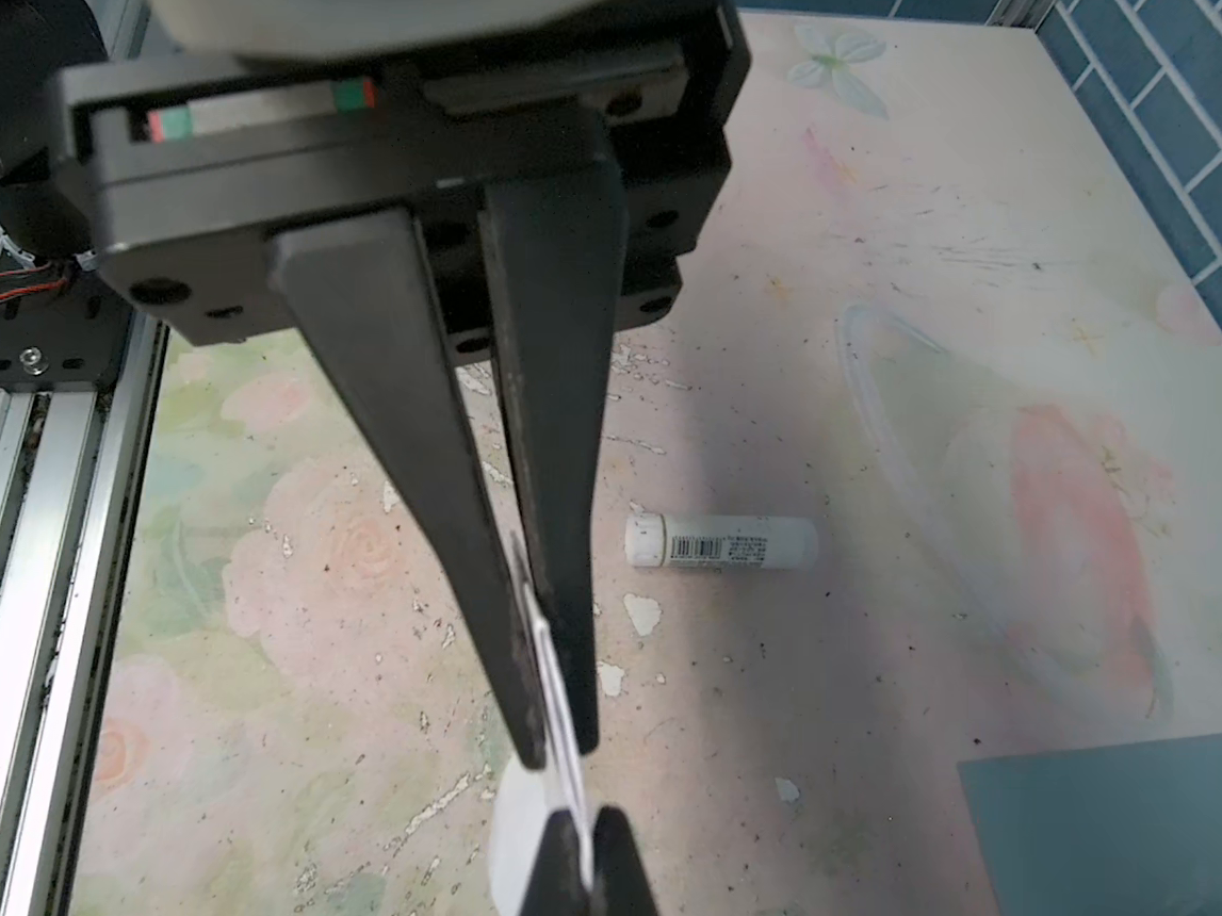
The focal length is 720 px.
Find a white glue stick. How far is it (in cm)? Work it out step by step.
Location: (662, 541)
Endpoints: (624, 540), (817, 542)
Size in the image = √((817 - 624)² + (542 - 540)²) = 193 px
True size ≈ 10.4 cm
Distance from the camera = focal length · true size / size in the image = 720 · 10.4 / 193 = 38.8 cm
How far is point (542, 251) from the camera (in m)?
0.10
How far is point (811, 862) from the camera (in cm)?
32.6
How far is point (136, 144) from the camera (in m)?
0.10
